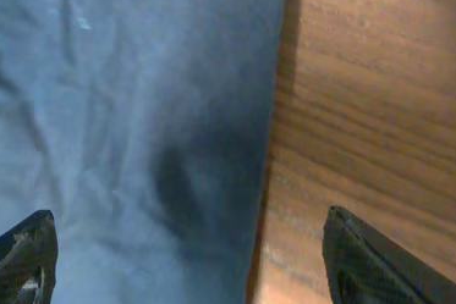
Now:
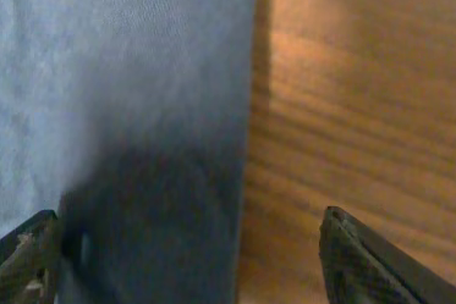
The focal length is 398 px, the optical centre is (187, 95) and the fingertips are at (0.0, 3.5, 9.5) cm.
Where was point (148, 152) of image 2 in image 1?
[198, 127]
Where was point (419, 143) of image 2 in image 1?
[409, 137]
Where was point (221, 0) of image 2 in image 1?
[257, 25]
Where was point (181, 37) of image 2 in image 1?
[228, 49]
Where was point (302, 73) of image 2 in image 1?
[319, 80]
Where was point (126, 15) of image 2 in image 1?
[191, 32]
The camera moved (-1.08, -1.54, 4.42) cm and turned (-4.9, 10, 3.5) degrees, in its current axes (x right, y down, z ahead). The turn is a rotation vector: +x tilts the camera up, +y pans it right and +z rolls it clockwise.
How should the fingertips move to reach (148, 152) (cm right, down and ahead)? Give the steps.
Same point in image 1: (198, 127)
Lens distortion: small
With the camera's turn undone = (198, 127) rotated by (4.9, -10, -3.5) degrees = (129, 94)
Disparity in y = 94 - 152 = -58 px
Pixels from centre = 94 - 95 = -1 px
Depth = (focal length * move down - pixels from centre * move ahead) / disparity = (398 * (-1.54) - (-1) * 4.42) / (-58) = (-612.92 - (-4.42)) / (-58) = -608.5 / (-58) = 10.5 cm
Right of the camera = (x - centre x) * depth / focal length = (148 - 187) * 10.5 / 398 = -1.0 cm
Down from the camera = (y - centre y) * depth / focal length = (152 - 95) * 10.5 / 398 = 1.5 cm
Offset = (right, down, depth) - fingertips = (-1.0, 1.5, 10.5) - (0.0, 3.5, 9.5) = (-1.0, -2.0, 1.0) cm
Between the fingers? no
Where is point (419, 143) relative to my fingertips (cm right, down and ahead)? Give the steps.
Same point in image 1: (409, 137)
Lens distortion: small
With the camera's turn undone = (409, 137) rotated by (4.9, -10, -3.5) degrees = (326, 90)
Disparity in x = 326 - 419 = -93 px
Pixels from centre = 326 - 187 = 139 px
Depth = (focal length * move right - pixels from centre * move ahead) / disparity = (398 * (-1.08) - 139 * 4.42) / (-93) = (-429.84 - 614.38) / (-93) = -1044.22 / (-93) = 11.2 cm
Right of the camera = (x - centre x) * depth / focal length = (419 - 187) * 11.2 / 398 = 6.5 cm
Down from the camera = (y - centre y) * depth / focal length = (143 - 95) * 11.2 / 398 = 1.4 cm
Offset = (right, down, depth) - fingertips = (6.5, 1.4, 11.2) - (0.0, 3.5, 9.5) = (6.5, -2.1, 1.7) cm
Between the fingers? no
